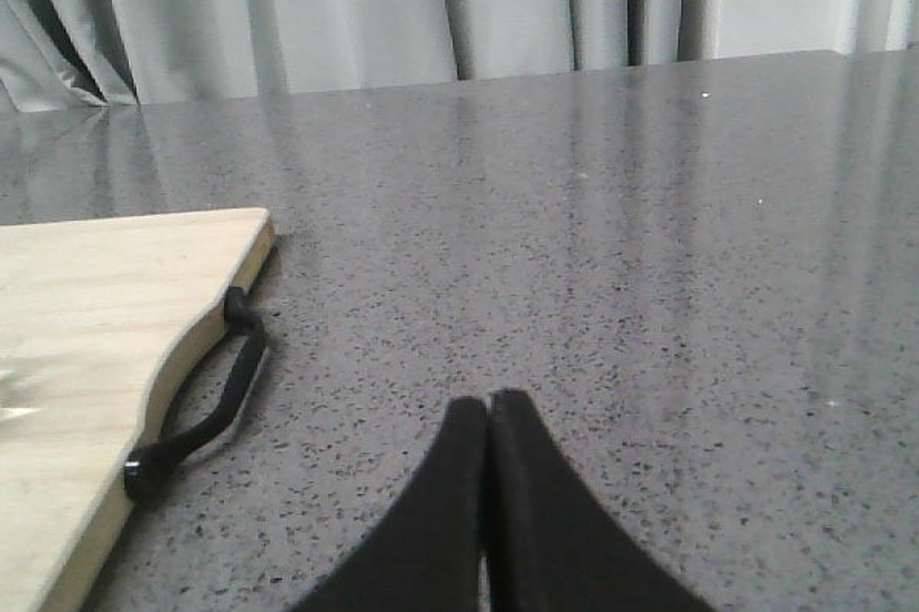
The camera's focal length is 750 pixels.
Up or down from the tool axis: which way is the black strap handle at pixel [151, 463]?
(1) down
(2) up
1
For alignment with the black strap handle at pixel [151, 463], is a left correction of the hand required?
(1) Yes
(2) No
1
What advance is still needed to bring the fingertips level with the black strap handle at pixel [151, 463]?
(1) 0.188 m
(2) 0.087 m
2
